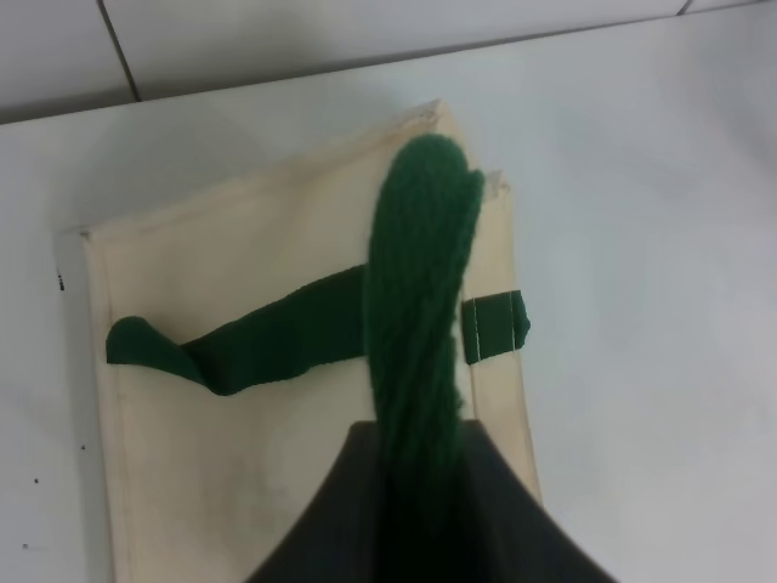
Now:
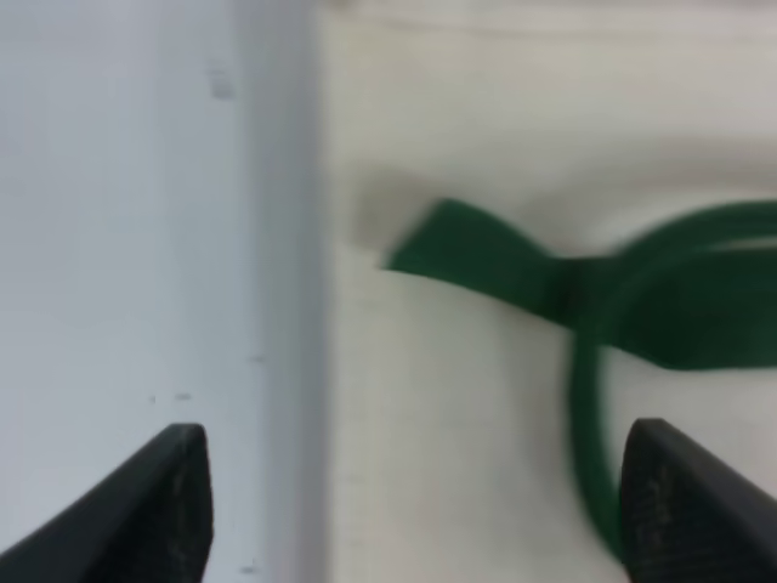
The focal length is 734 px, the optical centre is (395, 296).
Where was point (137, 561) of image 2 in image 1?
on the gripper
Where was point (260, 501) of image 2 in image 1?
[109, 537]
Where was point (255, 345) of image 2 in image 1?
[100, 427]
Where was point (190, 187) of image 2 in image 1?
[54, 333]
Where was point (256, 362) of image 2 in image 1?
[101, 439]
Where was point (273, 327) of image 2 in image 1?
[111, 414]
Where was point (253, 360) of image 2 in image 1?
[98, 437]
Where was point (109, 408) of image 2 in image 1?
[3, 483]
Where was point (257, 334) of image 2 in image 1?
[101, 420]
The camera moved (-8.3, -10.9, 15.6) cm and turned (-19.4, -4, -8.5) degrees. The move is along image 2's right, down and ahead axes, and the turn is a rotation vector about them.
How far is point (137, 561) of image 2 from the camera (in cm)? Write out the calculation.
Same point in image 1: it moves with the camera, so can't triangulate
Estimated depth: about 10.1 cm
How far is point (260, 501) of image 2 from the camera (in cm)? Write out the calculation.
Same point in image 1: (109, 537)
Lens distortion: small
Without the rotation = (109, 537) rotated by (19.4, 4, 8.5) degrees = (165, 241)
Parallax in y = 241 - 501 = -260 px
Pixels from centre = 241 - 296 = -55 px
Depth = (focal length * move down - pixels from centre * move ahead) / parallax = (734 * (-10.9) - (-55) * 15.6) / (-260) = (-8000.6 - (-858)) / (-260) = -7142.6 / (-260) = 27.5 cm
